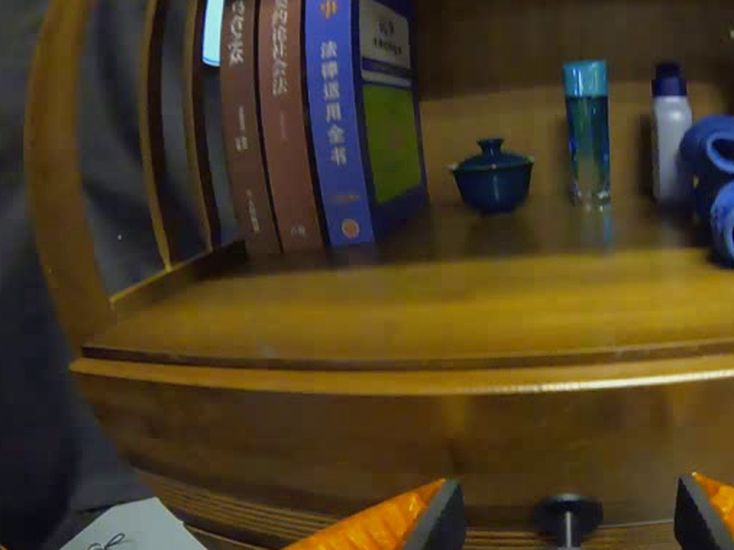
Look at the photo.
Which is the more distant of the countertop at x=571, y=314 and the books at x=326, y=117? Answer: The books
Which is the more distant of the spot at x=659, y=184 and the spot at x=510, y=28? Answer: The spot at x=510, y=28
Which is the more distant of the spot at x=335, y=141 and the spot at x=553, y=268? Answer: The spot at x=335, y=141
